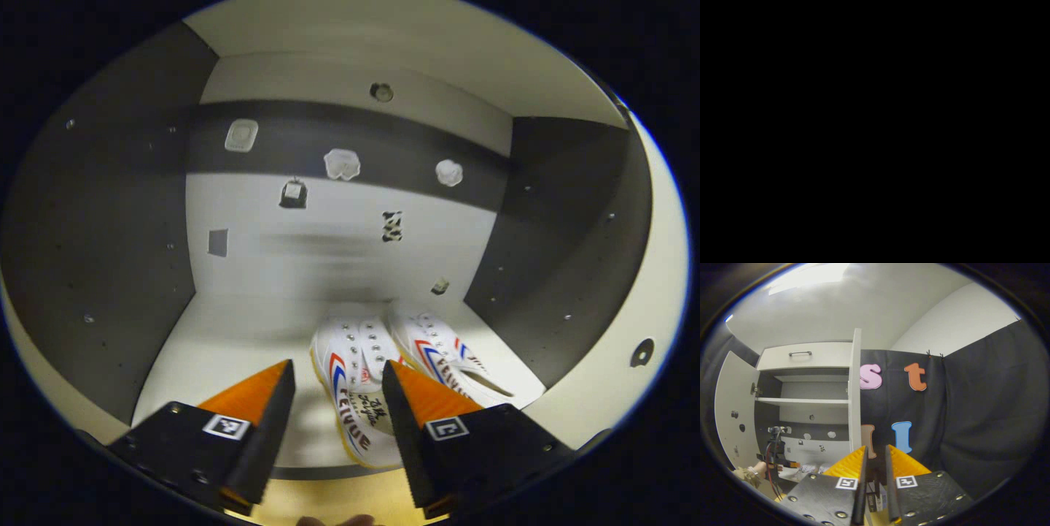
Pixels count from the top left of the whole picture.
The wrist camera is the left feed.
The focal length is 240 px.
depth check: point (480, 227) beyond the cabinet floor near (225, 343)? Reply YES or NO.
YES
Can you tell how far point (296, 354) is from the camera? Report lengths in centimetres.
roughly 23.9 centimetres
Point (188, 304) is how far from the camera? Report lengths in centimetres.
roughly 27.6 centimetres
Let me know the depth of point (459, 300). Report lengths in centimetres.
roughly 43.2 centimetres
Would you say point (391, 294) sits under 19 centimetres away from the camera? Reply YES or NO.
NO
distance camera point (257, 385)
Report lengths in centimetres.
roughly 10.5 centimetres
